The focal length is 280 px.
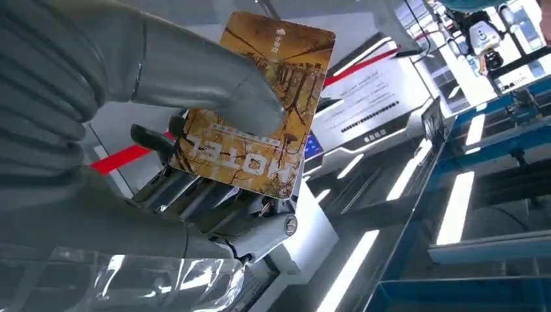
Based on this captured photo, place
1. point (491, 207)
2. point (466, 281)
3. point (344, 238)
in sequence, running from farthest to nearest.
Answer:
point (344, 238) → point (491, 207) → point (466, 281)

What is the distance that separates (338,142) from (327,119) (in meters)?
0.524

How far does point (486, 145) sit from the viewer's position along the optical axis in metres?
3.550

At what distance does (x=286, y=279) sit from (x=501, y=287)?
6.686 feet

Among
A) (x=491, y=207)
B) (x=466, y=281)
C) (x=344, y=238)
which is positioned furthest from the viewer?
(x=344, y=238)

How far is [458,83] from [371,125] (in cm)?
160.1

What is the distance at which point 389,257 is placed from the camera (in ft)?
8.304

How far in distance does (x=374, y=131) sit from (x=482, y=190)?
110.57 inches

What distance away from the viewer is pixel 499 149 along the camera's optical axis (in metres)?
3.457

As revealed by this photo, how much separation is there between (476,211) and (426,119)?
2.042m

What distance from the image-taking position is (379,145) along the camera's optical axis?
17.753 feet

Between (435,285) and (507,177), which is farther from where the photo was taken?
(507,177)

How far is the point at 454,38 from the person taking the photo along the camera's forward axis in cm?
374.7

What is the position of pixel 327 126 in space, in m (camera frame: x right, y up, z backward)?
(1.060, 0.653, -5.749)

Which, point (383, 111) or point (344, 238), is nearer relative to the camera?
point (344, 238)

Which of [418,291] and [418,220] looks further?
[418,220]

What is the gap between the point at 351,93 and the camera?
577.6 cm

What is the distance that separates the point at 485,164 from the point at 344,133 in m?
2.545

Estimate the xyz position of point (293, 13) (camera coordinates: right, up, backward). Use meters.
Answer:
(0.177, 1.475, -2.842)

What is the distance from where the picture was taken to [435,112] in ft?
15.645

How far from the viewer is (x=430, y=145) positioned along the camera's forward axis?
4410 millimetres

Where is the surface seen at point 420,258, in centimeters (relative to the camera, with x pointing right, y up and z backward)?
(131.9, -91.1, -254.2)

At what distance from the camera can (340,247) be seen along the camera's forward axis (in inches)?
137.68
